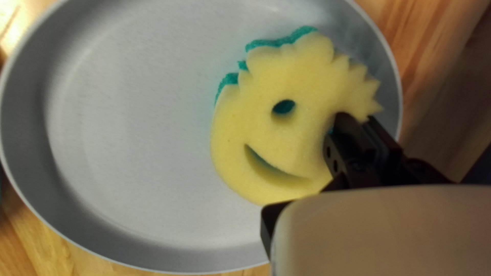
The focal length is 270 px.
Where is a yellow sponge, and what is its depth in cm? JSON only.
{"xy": [286, 143], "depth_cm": 15.2}
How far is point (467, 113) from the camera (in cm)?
21.8
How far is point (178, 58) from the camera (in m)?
0.16
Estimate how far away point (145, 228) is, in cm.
23.6
